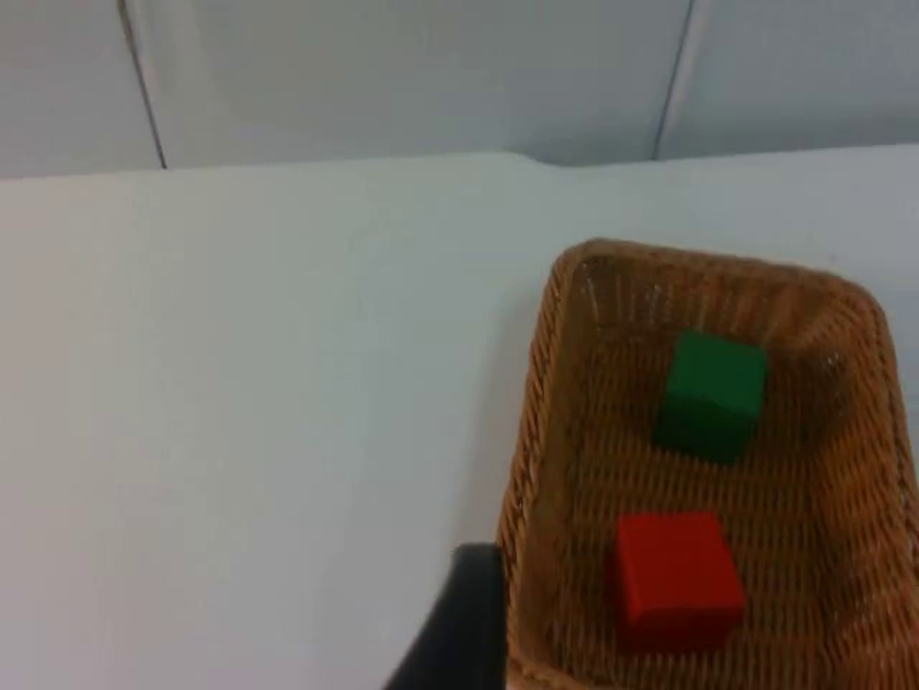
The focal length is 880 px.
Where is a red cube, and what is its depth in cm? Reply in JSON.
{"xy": [671, 574], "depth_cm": 40.2}
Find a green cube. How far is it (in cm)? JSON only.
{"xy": [715, 380], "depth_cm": 47.8}
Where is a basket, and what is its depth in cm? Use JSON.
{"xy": [819, 513], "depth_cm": 48.3}
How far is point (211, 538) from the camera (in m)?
0.471
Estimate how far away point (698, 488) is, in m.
0.495
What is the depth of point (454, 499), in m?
0.493
